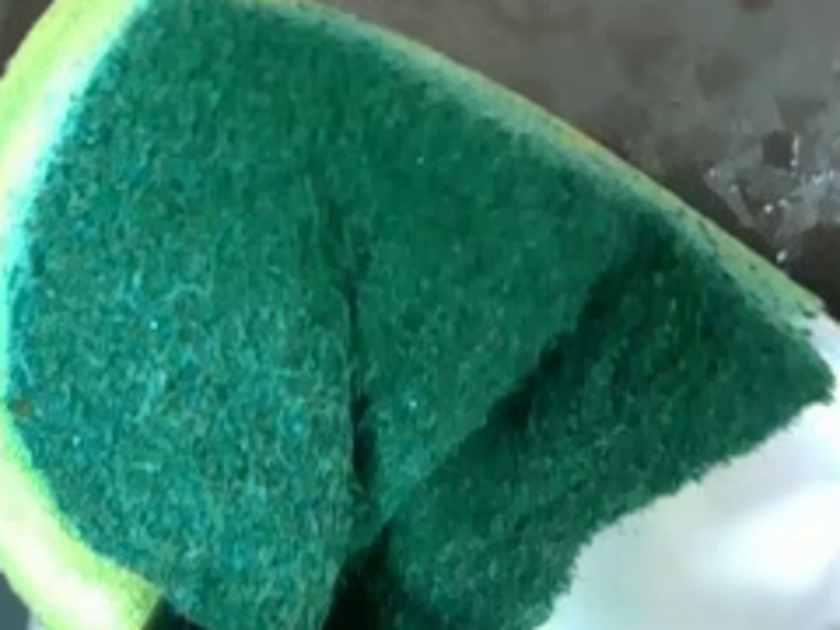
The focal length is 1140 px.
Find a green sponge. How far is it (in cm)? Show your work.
Position in the image: (344, 327)
Edges: (170, 600), (506, 96)
Size in the image = sqrt((506 - 170)**2 + (600 - 96)**2) = 606 px
Actual size ~ 4.7 cm
Distance from the camera = focal length * actual size / size in the image = 1140 * 4.7 / 606 = 8.8 cm
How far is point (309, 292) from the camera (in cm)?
8.5
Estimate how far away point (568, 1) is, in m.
0.21
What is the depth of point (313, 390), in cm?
8.3
